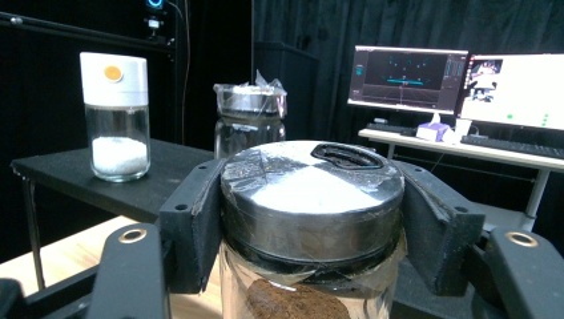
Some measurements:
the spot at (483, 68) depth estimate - 5ft.
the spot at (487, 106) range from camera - 5ft.
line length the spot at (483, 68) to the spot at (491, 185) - 2ft.
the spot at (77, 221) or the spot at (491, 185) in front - The spot at (77, 221).
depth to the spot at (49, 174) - 1ft.
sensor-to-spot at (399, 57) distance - 5ft.
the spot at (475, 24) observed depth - 5ft.
